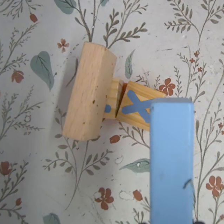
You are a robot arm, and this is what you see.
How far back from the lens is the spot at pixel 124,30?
Around 8.5 in
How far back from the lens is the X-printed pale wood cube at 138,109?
Around 7.1 in
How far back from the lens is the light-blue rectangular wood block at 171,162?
Around 3.0 in
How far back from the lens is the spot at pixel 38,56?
Around 9.4 in
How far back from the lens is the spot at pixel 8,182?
Around 9.6 in
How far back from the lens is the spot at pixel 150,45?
Around 8.2 in
